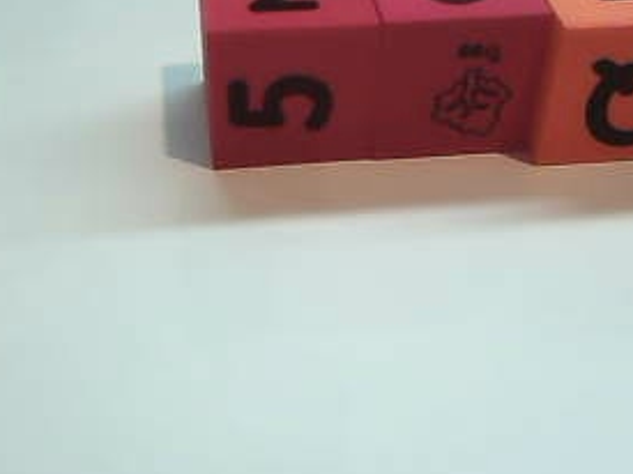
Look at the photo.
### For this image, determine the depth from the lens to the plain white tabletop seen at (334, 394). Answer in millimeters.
~260 mm

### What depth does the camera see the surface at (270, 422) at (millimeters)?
~254 mm

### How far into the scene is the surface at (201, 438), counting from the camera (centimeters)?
~25.0 cm

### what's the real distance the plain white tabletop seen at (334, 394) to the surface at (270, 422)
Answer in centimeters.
~1.8 cm

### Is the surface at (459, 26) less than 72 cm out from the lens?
Yes

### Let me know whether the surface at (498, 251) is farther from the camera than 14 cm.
Yes

